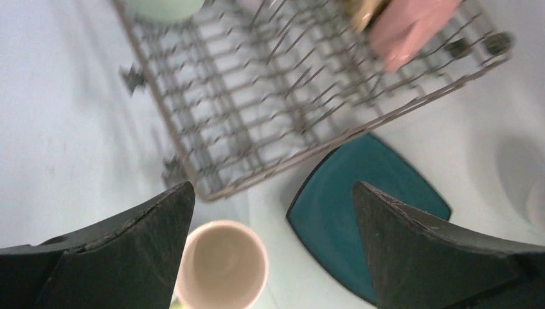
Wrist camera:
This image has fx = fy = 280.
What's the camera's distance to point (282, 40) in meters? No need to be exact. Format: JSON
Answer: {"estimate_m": 0.42}
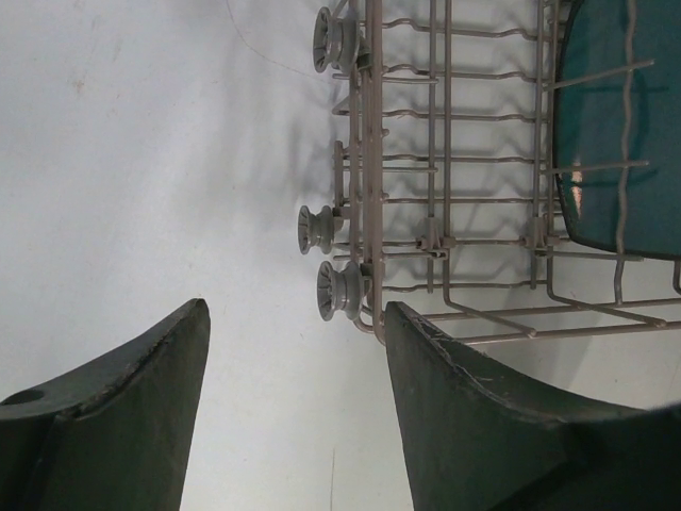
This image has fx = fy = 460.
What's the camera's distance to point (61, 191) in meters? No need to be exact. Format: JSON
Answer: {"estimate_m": 0.26}
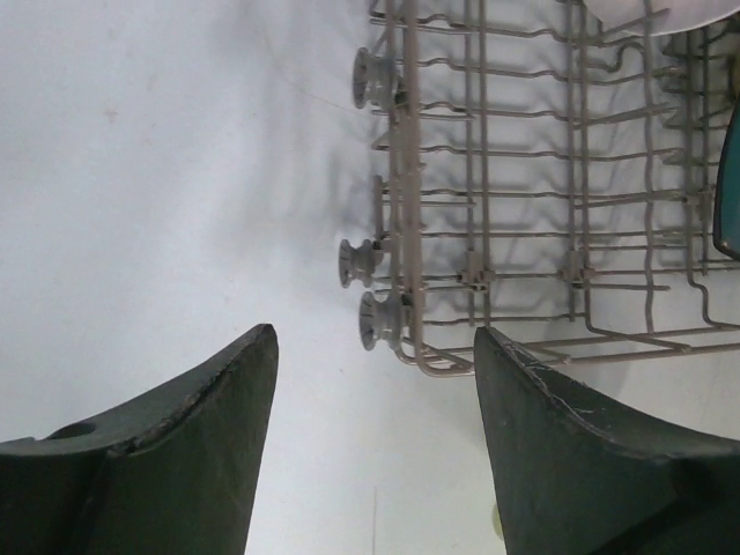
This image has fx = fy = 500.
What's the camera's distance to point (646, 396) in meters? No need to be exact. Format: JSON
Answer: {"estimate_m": 0.40}
